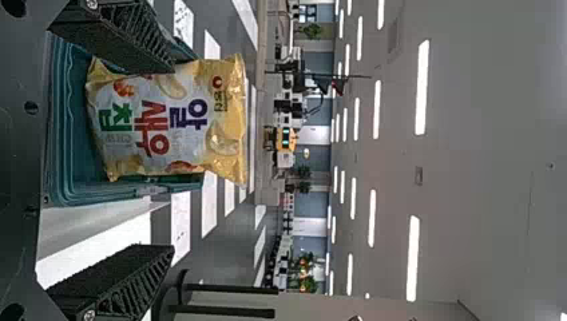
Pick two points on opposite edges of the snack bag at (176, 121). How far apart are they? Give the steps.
Actual span ≈ 21.5 cm
Endpoints: (92, 124), (245, 120)
Span in the image = √((245 − 92)² + (124 − 120)²) = 153 px
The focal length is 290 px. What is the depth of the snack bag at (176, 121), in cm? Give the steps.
Depth = focal length × actual span / span in the image = 290 × 21.5 / 153 = 40.8 cm
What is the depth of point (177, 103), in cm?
40.0
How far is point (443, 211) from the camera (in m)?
3.297
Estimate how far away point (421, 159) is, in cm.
393.1
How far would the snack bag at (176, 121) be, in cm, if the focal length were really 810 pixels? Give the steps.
Depth = focal length × actual span / span in the image = 810 × 21.5 / 153 = 113.8 cm
